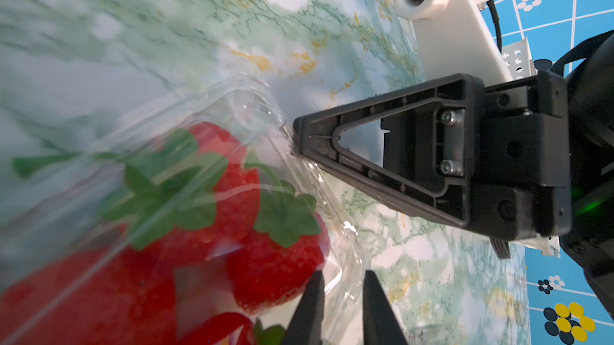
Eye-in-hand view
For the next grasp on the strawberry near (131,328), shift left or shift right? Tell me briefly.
Measured against the claw, the strawberry near (131,328) lies left.
